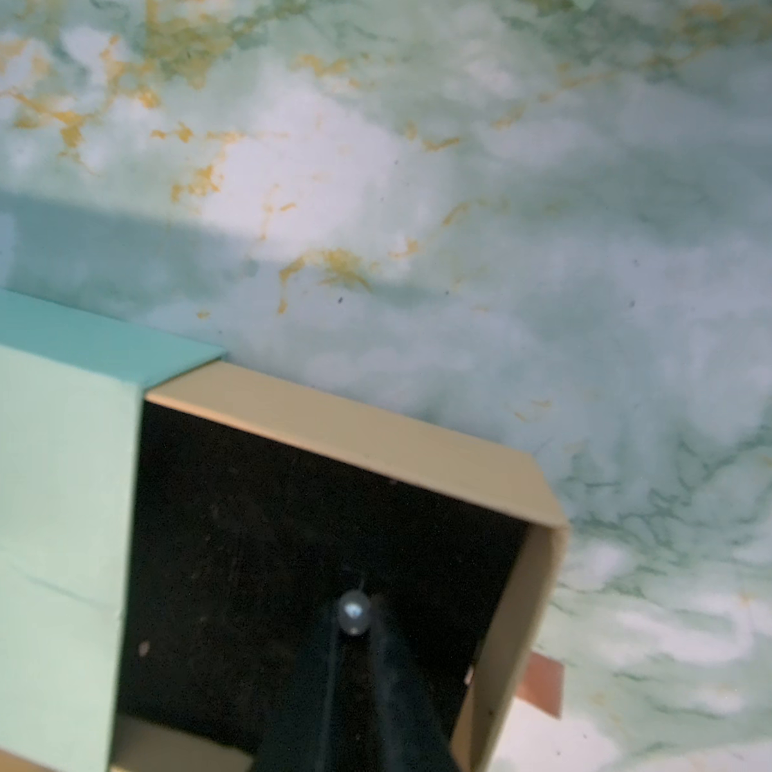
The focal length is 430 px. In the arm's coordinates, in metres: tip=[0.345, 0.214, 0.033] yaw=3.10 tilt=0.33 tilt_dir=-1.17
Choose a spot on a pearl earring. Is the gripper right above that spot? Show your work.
Pearl earring: pixel (353, 610)
Spot straight below the gripper: (341, 623)
Gap right in the picture ≈ 0.003 m
Gap up in the picture ≈ 0.008 m
Picture right, in the arm's axes = (cos(yaw), sin(yaw)) = (cos(3.10), sin(3.10)) = (-0.999, 0.042)
Picture up, in the arm's axes = (-sin(yaw), cos(yaw)) = (-0.042, -0.999)
Move = gap right × picture right + gap up × picture up = 0.003 × (-0.999, 0.042) + 0.008 × (-0.042, -0.999) = (-0.003, -0.008) m
Goal = tip + move = (0.345, 0.214) + (-0.003, -0.008) = (0.342, 0.206) m
Length of the move = √((-0.003)² + (-0.008)²) = 0.009 m
Lined up (within 0.02 m)? 0.009 < 0.02, so yes
